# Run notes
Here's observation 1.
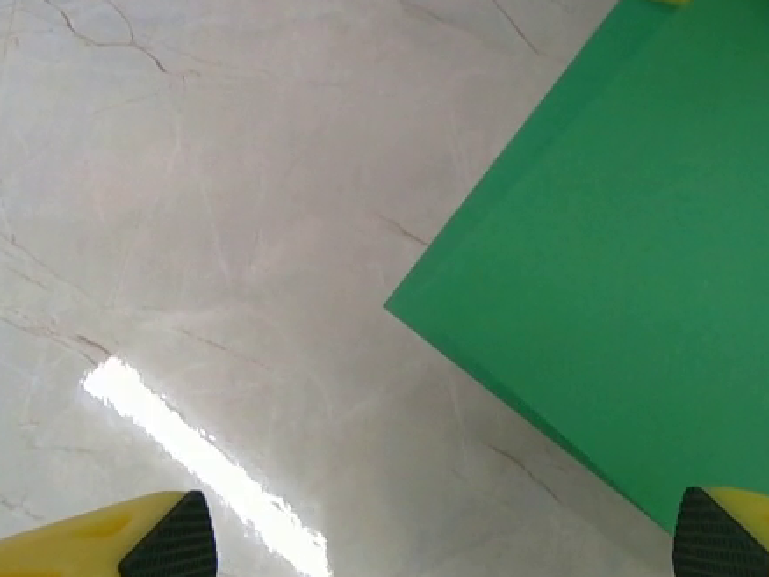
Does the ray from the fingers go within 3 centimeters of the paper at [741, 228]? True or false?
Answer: false
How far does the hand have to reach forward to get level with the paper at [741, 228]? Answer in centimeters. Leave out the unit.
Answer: 3.4
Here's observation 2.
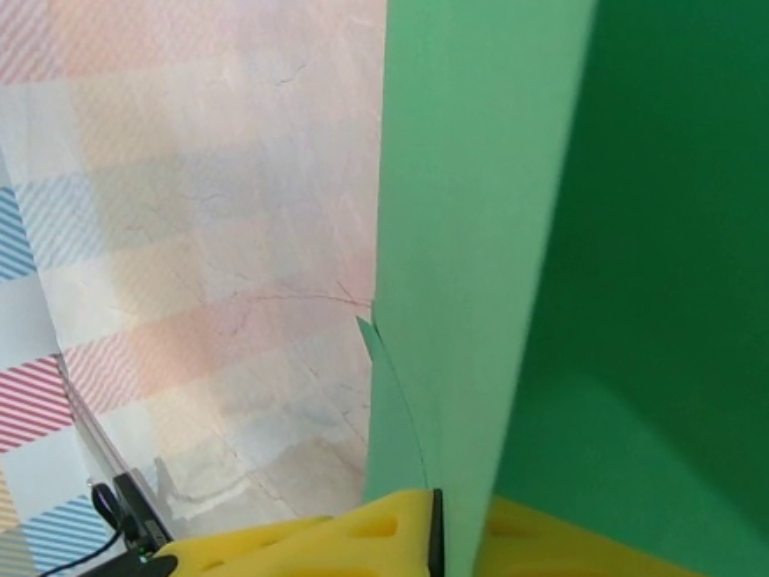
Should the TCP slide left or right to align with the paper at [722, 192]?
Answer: right
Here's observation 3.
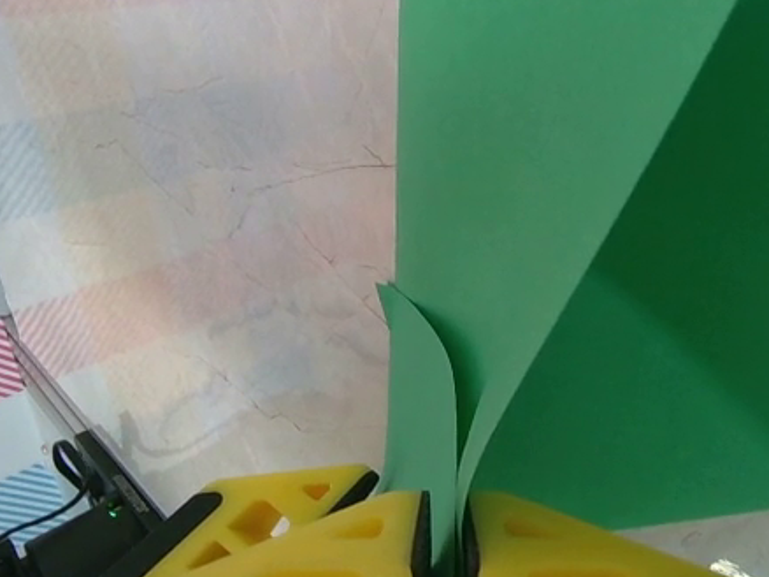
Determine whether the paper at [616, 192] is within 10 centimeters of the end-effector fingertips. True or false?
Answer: true
